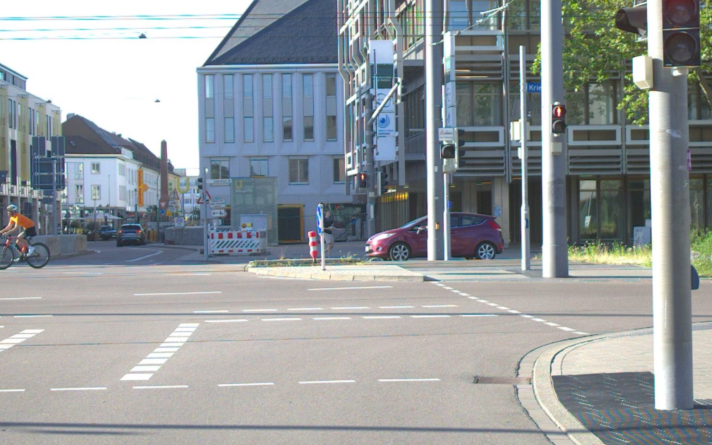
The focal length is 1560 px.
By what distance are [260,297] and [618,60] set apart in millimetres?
44850

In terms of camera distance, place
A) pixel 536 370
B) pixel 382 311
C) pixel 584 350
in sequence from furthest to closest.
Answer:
1. pixel 382 311
2. pixel 584 350
3. pixel 536 370

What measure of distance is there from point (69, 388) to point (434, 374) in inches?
128

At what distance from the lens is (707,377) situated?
13.7m

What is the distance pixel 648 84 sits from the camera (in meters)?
62.0

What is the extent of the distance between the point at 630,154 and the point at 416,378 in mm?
54745

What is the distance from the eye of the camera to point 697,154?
2613 inches

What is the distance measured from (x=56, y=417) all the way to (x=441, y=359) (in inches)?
197

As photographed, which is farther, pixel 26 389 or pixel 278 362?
pixel 278 362

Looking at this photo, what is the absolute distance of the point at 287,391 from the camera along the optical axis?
12.9 metres

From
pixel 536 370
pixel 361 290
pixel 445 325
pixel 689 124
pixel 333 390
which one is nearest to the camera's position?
pixel 333 390

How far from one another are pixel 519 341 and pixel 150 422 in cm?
737

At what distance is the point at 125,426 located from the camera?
10.9 metres

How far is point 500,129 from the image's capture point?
66.6m

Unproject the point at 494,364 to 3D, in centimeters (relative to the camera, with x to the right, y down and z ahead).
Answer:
(131, 134, 1480)

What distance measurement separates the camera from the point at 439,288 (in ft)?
87.7

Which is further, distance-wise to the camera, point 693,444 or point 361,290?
point 361,290

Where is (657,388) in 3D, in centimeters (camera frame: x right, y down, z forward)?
(250, 137, 1294)

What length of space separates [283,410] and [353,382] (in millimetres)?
1841

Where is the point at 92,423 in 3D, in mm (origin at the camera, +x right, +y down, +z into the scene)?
(-1846, 1398, 10941)

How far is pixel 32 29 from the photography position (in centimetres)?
3666

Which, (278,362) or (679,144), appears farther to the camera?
(679,144)

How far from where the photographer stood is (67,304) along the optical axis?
24196 mm
